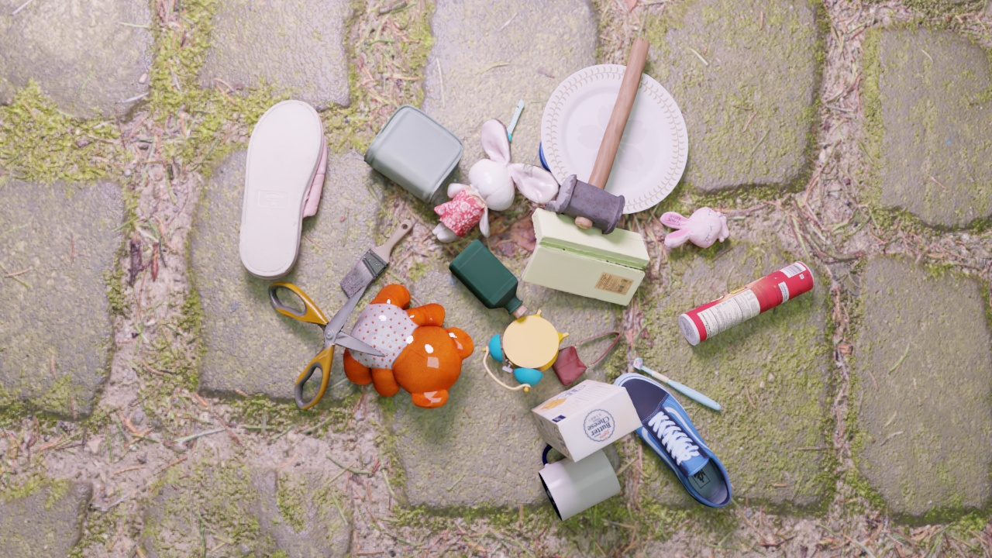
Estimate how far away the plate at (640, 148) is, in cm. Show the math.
Edge pixels: (623, 65), (624, 213)
Physical span across the view ~ 23.4 cm
Span in the image = sqrt((624 - 623)**2 + (213 - 65)**2) = 148 px
Focal length ~ 710 px
Depth = focal length * physical span / span in the image = 710 * 23.4 / 148 = 112.3 cm
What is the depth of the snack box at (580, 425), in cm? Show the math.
Edge pixels: (543, 439), (628, 394)
Physical span across the view ~ 13.6 cm
Span in the image = sqrt((628 - 543)**2 + (439 - 394)**2) = 96 px
Depth = focal length * physical span / span in the image = 710 * 13.6 / 96 = 100.6 cm
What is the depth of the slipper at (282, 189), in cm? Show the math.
Edge pixels: (297, 99), (266, 279)
Physical span across the view ~ 27.2 cm
Span in the image = sqrt((297 - 266)**2 + (279 - 99)**2) = 183 px
Depth = focal length * physical span / span in the image = 710 * 27.2 / 183 = 105.5 cm
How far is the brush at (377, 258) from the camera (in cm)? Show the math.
Edge pixels: (410, 220), (345, 294)
Physical span across the view ~ 15.1 cm
Span in the image = sqrt((410 - 345)**2 + (294 - 220)**2) = 98 px
Depth = focal length * physical span / span in the image = 710 * 15.1 / 98 = 109.4 cm
